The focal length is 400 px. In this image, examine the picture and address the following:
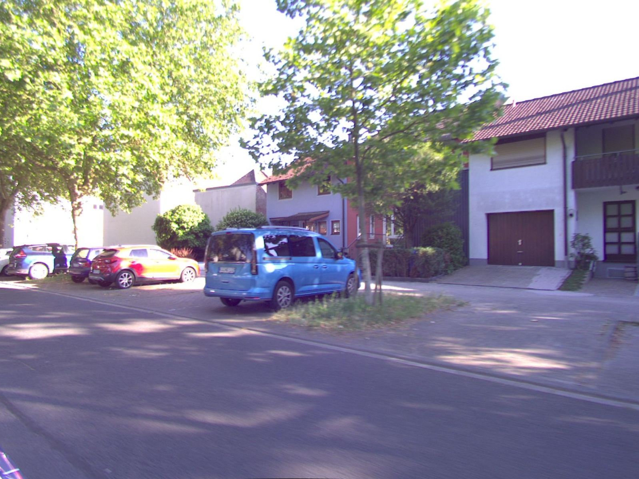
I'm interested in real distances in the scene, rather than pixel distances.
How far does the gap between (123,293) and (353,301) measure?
778 cm

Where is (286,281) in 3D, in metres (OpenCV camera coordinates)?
(-0.75, 0.92, 8.92)

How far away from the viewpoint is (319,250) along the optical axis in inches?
384

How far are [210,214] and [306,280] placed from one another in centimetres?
2536

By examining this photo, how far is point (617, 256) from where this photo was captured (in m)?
15.5

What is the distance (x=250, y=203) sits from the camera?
30534mm

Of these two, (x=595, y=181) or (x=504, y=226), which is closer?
(x=595, y=181)

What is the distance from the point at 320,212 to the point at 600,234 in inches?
571

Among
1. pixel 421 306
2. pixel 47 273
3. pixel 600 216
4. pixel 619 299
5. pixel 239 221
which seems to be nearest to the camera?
pixel 421 306

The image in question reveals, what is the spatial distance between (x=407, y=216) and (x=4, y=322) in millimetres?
14095

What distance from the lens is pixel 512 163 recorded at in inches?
648

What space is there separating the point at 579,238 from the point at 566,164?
272 cm

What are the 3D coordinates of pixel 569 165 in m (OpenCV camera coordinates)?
(9.15, -2.65, 15.26)

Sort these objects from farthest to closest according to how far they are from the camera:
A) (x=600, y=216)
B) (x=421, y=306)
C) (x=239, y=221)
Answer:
1. (x=239, y=221)
2. (x=600, y=216)
3. (x=421, y=306)

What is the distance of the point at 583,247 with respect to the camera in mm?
14479

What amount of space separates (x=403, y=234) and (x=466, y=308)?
10411 millimetres

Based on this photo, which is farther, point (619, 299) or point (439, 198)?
point (439, 198)

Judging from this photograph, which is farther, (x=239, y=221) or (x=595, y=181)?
(x=239, y=221)

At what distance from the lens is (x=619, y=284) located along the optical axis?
42.7ft

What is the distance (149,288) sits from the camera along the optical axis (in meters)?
13.9

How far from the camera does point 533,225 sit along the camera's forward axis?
1625 centimetres

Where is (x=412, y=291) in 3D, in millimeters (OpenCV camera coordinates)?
(2754, 1512, 12074)

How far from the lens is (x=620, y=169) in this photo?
1430 cm
